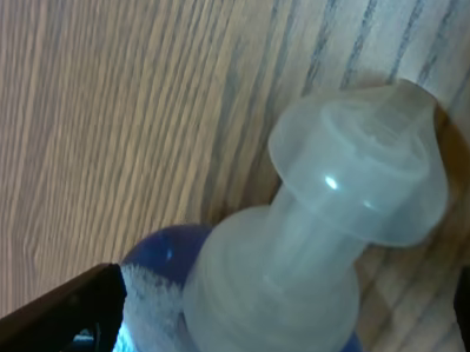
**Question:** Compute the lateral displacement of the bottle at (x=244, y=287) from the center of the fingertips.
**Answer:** left by 0.3 inches

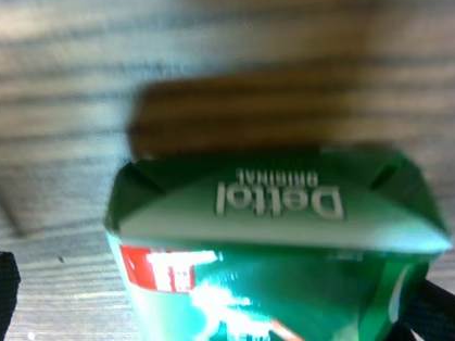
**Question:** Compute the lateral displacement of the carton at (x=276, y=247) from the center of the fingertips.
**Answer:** right by 0.7 inches

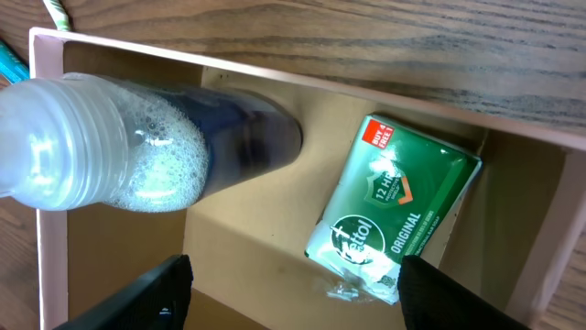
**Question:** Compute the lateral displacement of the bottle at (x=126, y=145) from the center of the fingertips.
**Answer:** left by 2.0 inches

